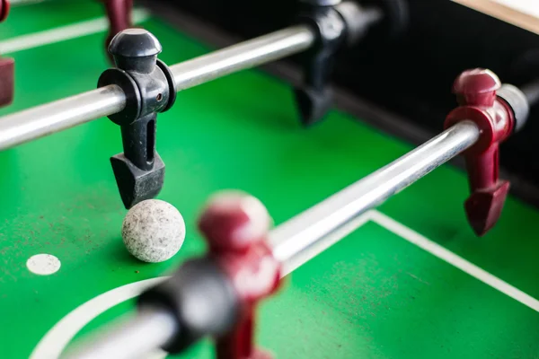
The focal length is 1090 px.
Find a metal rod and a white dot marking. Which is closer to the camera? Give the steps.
Metal rod: at (366, 195), depth ≈ 56.2 cm
White dot marking: at (43, 264), depth ≈ 63.5 cm
Compare the depths: 56.2 < 63.5
Closer to the camera: metal rod
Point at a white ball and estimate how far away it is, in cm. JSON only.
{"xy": [153, 231], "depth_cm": 62.8}
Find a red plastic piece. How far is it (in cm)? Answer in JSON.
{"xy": [486, 146], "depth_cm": 66.6}
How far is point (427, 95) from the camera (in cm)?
82.6
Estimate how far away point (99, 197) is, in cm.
70.1
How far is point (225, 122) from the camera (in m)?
0.809
